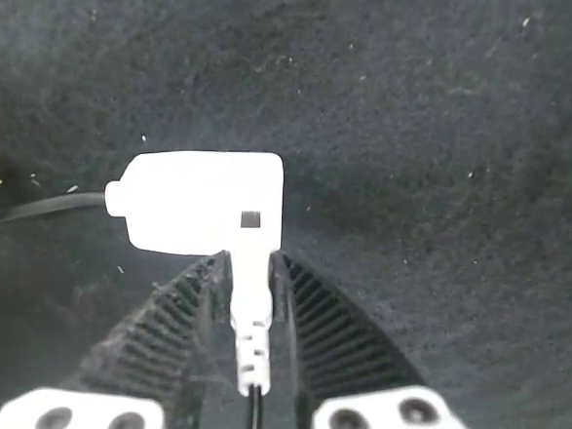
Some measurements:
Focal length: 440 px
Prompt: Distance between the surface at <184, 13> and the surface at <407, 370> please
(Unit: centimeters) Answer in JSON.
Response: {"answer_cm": 9.8}

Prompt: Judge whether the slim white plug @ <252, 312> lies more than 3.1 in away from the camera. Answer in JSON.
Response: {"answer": true}

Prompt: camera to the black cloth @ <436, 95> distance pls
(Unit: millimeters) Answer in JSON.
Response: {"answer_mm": 123}

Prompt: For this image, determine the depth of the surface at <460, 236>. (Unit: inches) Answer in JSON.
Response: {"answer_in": 6.0}

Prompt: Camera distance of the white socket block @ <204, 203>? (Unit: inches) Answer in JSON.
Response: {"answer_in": 5.3}

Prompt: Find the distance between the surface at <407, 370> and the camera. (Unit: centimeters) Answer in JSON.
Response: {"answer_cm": 8.7}

